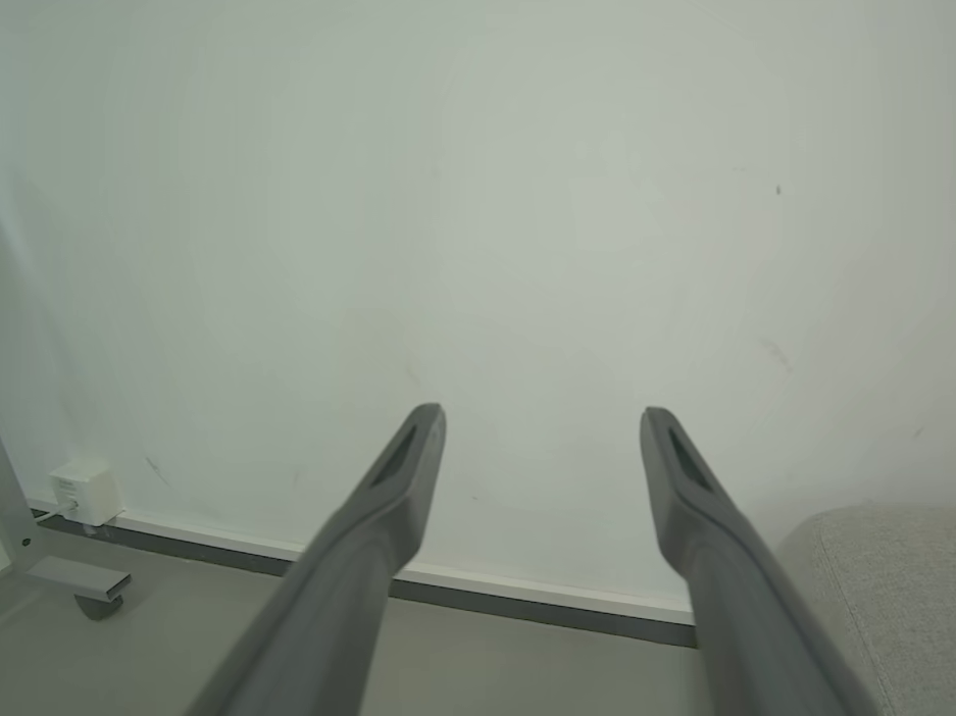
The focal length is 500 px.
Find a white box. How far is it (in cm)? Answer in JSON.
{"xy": [86, 490], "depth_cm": 77.4}
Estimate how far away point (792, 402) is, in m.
0.54
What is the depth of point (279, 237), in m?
0.60
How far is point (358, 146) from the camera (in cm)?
53.9
